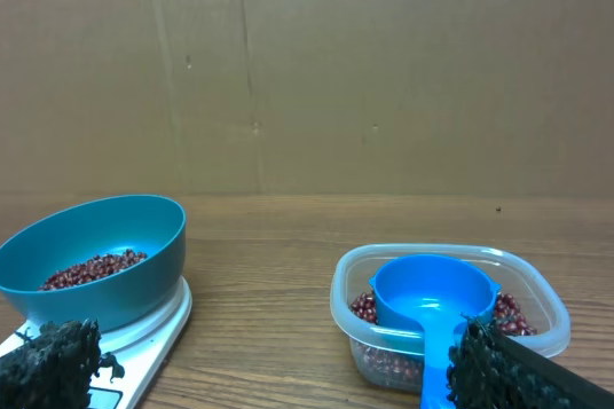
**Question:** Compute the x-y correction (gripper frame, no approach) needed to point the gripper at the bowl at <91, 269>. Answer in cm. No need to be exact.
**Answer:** 19 cm left / 15 cm down

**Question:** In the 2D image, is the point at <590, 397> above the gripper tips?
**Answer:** no

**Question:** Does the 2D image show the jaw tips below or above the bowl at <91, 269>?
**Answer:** below

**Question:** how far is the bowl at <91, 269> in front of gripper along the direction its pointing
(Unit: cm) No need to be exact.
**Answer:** 24 cm

